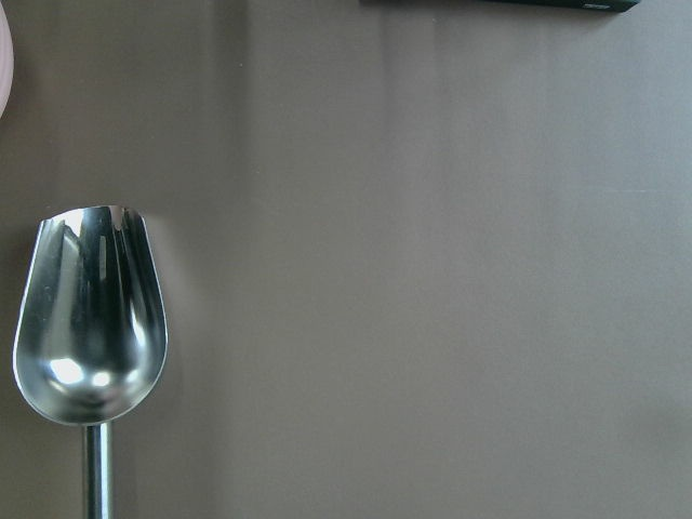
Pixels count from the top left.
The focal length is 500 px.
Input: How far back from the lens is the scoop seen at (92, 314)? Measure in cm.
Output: Its depth is about 33.7 cm.
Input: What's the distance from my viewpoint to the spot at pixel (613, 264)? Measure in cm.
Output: 38.9 cm, roughly.
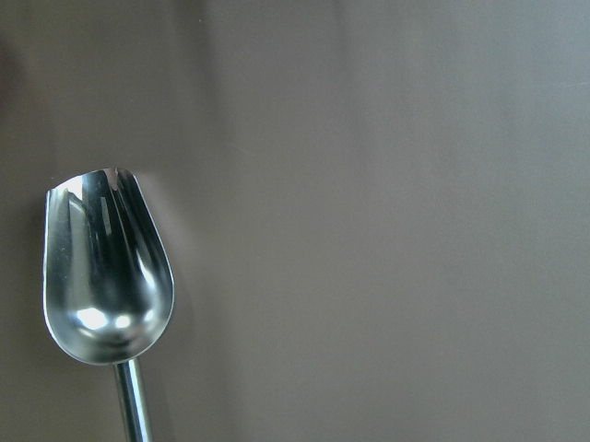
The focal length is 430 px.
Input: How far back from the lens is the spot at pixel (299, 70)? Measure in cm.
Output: Its depth is about 34.1 cm.
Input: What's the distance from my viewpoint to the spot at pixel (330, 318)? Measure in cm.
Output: 35.6 cm, roughly.
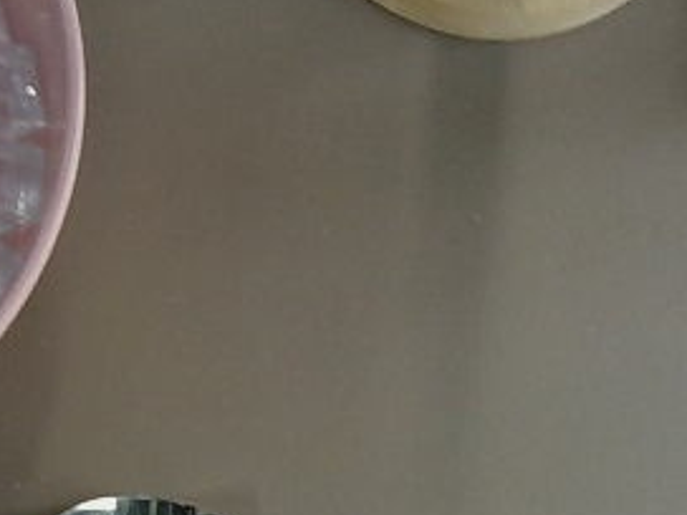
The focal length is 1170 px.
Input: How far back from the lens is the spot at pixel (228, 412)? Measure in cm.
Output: Its depth is about 37.2 cm.
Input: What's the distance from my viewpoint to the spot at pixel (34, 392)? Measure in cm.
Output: 36.3 cm, roughly.
